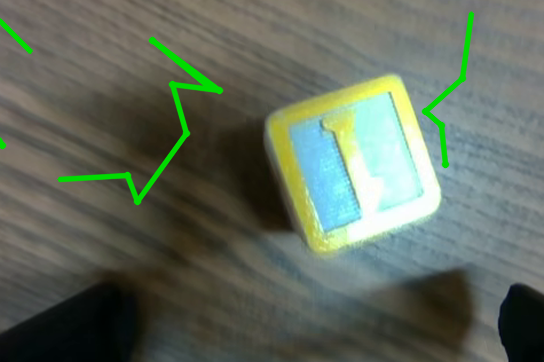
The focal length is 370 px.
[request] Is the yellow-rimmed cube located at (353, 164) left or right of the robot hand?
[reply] right
